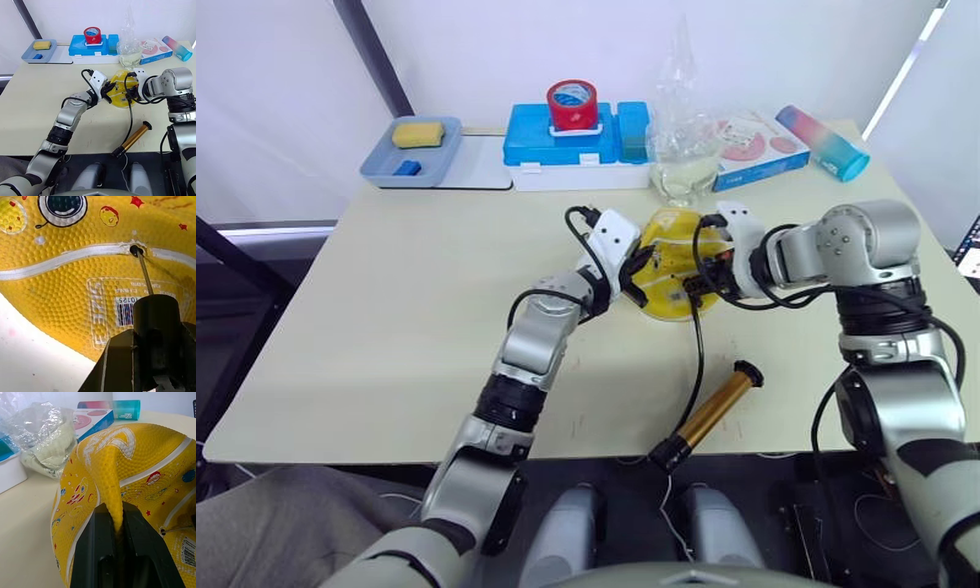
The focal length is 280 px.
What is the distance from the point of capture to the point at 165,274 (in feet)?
0.37

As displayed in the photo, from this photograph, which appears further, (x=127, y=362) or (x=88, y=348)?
(x=88, y=348)

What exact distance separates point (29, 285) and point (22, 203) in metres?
0.03

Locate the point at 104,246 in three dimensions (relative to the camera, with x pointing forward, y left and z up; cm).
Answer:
(11.9, -0.3, 2.0)

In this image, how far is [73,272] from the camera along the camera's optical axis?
0.12 m

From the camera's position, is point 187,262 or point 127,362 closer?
point 127,362

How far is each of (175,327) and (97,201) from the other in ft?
0.18

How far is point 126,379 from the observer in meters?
0.07

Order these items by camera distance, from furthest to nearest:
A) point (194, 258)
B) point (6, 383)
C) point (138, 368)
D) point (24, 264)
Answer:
point (6, 383)
point (24, 264)
point (194, 258)
point (138, 368)

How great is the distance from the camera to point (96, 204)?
0.357 feet

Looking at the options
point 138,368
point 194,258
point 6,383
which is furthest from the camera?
point 6,383

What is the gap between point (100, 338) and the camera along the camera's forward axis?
0.13 m

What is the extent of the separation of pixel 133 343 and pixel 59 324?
0.175 feet

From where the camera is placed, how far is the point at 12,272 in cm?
12.2

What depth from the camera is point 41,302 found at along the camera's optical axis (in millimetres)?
130

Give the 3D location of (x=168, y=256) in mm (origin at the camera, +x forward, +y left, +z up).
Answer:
(107, -27, 14)

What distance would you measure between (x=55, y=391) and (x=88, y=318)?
109 millimetres

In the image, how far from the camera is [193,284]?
10.3 centimetres

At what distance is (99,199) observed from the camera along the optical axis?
10.7 centimetres

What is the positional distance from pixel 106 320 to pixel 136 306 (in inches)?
1.07

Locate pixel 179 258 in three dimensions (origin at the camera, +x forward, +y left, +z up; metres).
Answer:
(0.103, -0.030, 0.013)

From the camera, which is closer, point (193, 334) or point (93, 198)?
point (193, 334)
